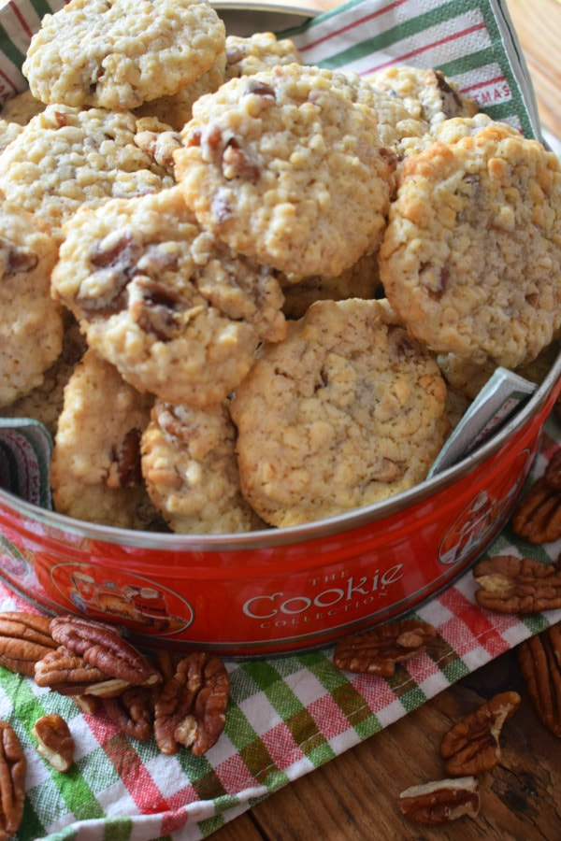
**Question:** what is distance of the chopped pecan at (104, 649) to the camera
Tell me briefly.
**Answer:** Approximately 335 mm.

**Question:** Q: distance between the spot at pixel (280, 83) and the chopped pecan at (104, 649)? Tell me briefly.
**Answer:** 164 mm or so.

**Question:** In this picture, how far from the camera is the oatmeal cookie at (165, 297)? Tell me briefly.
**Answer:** I'd say 296 mm.

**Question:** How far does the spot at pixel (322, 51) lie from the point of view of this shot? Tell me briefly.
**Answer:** The camera is 436 mm from the spot at pixel (322, 51).

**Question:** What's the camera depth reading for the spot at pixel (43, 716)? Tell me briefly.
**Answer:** The spot at pixel (43, 716) sits about 336 mm away.

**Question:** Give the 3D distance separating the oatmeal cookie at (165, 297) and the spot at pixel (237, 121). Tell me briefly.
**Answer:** Looks like 49 mm.

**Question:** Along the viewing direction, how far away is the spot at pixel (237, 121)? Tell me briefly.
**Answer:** I'd estimate 301 mm.

